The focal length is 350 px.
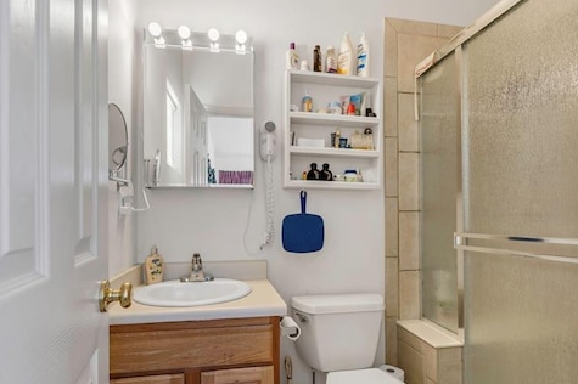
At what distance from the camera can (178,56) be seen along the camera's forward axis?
6.00ft

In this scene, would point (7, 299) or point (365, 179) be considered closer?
point (7, 299)

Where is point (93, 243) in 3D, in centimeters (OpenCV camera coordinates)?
(-36, 10, 64)

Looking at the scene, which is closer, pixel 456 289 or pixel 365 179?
pixel 456 289

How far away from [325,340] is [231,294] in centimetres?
55

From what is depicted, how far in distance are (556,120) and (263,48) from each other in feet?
4.58

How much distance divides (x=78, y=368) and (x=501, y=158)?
1.60m

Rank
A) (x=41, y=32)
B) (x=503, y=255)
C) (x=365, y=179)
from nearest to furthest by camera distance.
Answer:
1. (x=41, y=32)
2. (x=503, y=255)
3. (x=365, y=179)

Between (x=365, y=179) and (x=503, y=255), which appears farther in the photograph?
(x=365, y=179)

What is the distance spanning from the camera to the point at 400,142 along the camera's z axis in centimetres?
204

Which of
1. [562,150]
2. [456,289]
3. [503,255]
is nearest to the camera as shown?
[562,150]

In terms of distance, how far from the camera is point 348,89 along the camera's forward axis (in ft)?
6.72

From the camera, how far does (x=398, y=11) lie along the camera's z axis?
2.13 meters

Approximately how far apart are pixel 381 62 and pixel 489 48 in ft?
2.03

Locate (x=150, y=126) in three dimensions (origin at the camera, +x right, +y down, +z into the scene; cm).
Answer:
(-69, -32, 178)

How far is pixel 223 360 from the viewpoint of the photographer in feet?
3.97

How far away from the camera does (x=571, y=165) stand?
116cm

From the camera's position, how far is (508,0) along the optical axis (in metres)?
1.46

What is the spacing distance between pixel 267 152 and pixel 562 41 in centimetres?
126

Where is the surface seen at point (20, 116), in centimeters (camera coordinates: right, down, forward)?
(-28, -8, 37)

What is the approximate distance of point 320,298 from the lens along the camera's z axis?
177 cm

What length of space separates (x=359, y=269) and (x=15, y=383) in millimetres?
1760

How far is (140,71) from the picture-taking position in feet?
5.93
